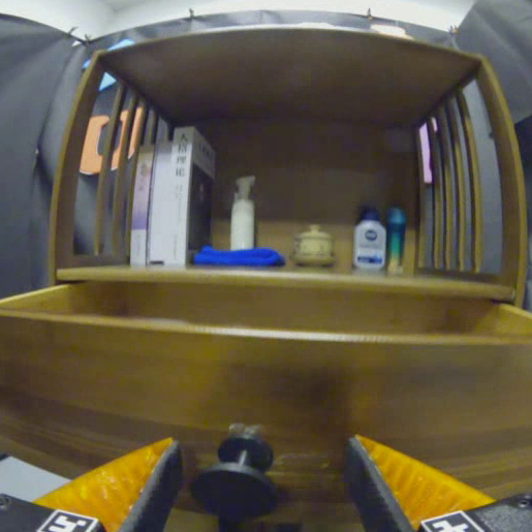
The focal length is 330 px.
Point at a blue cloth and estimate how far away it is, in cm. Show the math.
Location: (258, 258)
Edges: (194, 255), (283, 258)
Span in pixels = √((283 - 194)² + (258 - 255)²) = 89 px
True span ≈ 14.2 cm
Distance = focal length · true span / span in pixels = 330 · 14.2 / 89 = 52.7 cm
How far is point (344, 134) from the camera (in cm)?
58.4
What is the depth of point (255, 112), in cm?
55.4
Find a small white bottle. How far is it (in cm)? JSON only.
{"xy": [241, 217], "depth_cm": 59.0}
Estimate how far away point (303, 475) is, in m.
0.148
